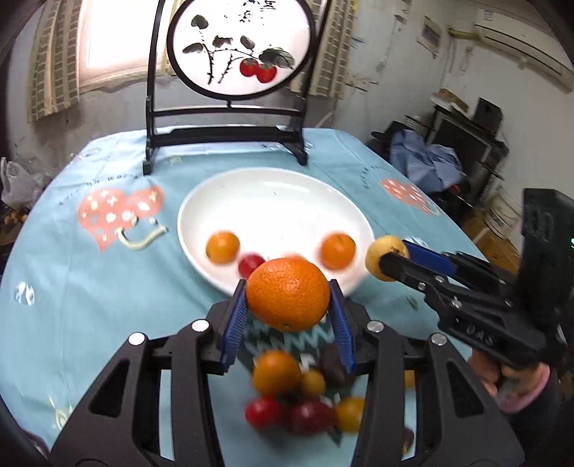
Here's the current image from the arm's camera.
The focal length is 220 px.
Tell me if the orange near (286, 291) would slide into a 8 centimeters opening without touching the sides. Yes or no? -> yes
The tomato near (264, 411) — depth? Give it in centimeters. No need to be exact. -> 12
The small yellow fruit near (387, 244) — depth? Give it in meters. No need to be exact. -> 0.16
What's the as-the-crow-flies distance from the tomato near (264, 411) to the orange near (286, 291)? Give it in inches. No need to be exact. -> 4
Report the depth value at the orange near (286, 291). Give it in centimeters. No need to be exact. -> 10
